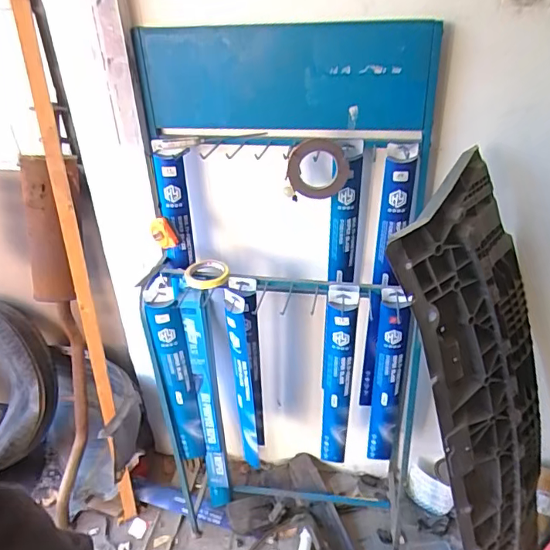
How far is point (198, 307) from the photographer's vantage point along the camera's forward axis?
107.8 centimetres

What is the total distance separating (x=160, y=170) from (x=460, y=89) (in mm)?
627

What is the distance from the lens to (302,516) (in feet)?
4.87

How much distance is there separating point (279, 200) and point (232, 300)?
0.24 m

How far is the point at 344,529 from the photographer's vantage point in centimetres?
148.4

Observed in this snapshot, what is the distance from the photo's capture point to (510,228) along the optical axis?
44.39 inches

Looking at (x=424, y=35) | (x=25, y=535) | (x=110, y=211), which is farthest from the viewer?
(x=110, y=211)

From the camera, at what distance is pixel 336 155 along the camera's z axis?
3.345ft

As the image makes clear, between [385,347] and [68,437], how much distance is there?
4.050 feet

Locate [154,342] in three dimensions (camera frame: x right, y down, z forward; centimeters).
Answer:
(-27.3, 15.4, 112.6)

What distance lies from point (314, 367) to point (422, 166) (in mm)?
638

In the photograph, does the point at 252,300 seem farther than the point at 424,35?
Yes

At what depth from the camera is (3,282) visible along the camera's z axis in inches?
61.94

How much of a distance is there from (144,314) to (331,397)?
18.78 inches

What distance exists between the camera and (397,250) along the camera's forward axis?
0.87 m

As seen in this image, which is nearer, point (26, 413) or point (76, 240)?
point (76, 240)

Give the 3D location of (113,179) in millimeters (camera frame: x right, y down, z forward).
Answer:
(-379, -224, 1165)

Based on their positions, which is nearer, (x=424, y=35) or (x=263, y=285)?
(x=424, y=35)

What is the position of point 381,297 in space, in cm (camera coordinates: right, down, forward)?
(22.4, 4.6, 104.3)

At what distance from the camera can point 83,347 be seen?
155.8 centimetres

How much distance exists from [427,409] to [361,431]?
0.22 metres

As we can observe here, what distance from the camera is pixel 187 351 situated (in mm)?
1141

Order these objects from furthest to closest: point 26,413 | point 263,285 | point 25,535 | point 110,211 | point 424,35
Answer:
point 26,413 > point 110,211 > point 263,285 > point 424,35 > point 25,535
